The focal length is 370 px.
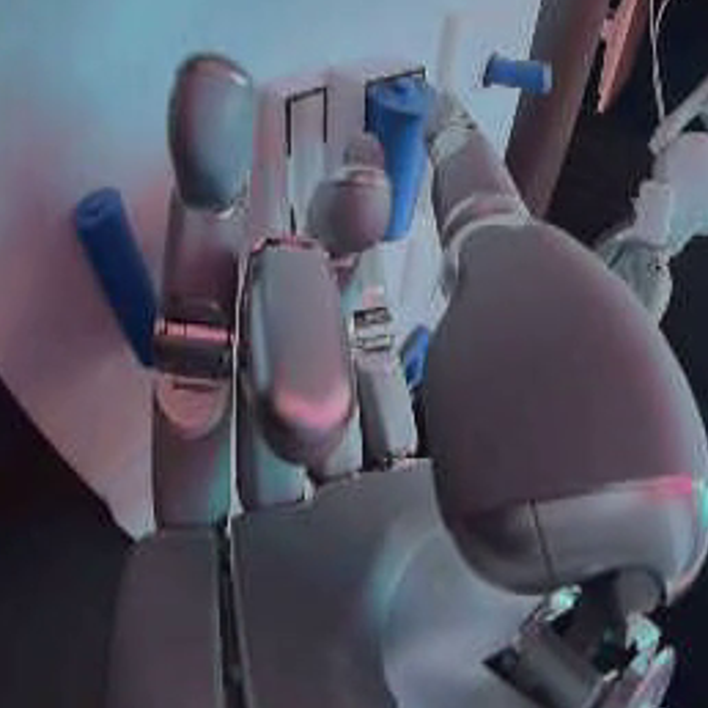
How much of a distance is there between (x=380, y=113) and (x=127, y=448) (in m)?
0.16

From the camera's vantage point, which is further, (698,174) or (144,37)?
(698,174)

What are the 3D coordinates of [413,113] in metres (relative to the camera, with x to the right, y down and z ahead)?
(0.021, -0.074, 0.127)

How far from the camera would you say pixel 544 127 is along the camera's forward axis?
15.52 inches

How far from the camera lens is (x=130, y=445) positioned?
5.93 inches

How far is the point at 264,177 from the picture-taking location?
0.14 m

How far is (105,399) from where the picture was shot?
131 mm

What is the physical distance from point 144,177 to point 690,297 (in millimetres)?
1736

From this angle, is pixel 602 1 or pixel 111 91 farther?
pixel 602 1

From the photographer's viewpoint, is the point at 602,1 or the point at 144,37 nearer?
the point at 144,37

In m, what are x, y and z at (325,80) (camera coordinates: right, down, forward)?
(-0.014, -0.086, 0.130)

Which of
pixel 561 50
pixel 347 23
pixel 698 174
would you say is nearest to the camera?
pixel 347 23

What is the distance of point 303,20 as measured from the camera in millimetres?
109

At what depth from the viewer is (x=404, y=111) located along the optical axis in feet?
0.41

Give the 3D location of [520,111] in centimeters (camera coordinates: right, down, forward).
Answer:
(16.2, -18.9, 30.1)

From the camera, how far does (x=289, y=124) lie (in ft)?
0.39

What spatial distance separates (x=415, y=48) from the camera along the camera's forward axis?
0.504 ft

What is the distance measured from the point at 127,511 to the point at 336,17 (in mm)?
203

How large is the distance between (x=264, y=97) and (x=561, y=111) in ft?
1.63

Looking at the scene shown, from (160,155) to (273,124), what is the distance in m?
0.04

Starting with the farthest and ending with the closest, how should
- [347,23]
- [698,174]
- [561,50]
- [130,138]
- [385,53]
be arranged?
1. [561,50]
2. [698,174]
3. [385,53]
4. [347,23]
5. [130,138]

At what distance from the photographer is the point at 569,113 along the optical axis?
47.1 centimetres

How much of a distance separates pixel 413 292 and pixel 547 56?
0.26 metres
